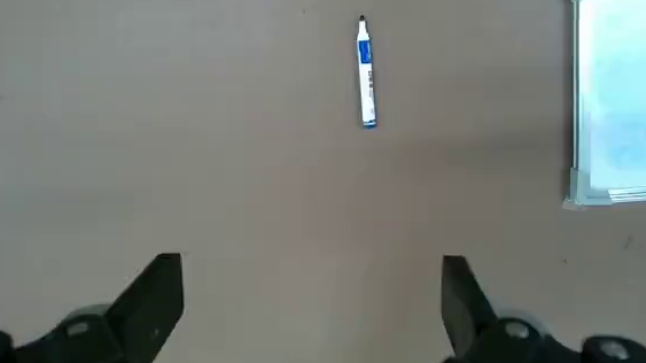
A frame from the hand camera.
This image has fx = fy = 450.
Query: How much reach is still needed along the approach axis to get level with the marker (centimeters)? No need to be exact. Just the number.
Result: 40
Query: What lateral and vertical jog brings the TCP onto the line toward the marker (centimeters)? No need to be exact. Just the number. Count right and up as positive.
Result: (3, 10)
